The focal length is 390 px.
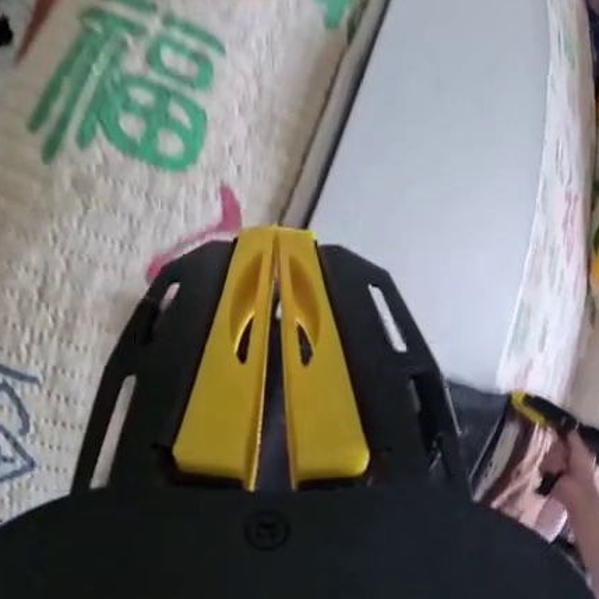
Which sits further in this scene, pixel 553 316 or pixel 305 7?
pixel 553 316

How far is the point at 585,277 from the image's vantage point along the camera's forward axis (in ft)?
4.92

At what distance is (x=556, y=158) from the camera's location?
0.85m

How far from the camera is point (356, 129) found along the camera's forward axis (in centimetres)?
31.1

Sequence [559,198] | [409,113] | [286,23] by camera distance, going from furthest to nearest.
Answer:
[559,198] → [409,113] → [286,23]

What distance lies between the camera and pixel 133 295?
0.23m

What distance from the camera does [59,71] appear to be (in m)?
0.19

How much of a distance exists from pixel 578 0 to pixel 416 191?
1812 mm

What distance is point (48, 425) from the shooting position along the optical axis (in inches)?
8.25

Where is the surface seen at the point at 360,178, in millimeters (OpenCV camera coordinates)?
(54, -103, 325)

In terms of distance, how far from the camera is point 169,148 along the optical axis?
230 mm

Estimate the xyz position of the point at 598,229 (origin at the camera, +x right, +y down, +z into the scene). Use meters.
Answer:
(1.279, -0.235, 1.384)

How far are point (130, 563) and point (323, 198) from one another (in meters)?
0.28

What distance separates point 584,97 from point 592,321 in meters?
1.25

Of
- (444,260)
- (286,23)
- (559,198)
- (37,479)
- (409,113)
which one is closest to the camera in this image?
(37,479)

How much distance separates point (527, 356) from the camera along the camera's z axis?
86.1cm

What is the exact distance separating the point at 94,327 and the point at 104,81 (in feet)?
0.51

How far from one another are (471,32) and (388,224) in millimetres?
342

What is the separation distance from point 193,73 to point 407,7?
0.867ft

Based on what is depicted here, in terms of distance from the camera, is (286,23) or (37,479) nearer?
(37,479)

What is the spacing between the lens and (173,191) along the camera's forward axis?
23.8 cm

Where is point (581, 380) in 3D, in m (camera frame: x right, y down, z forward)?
(1.546, 0.510, 1.862)
